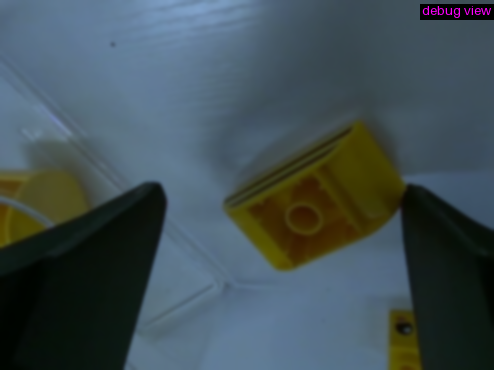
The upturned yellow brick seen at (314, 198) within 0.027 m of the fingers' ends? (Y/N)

Y

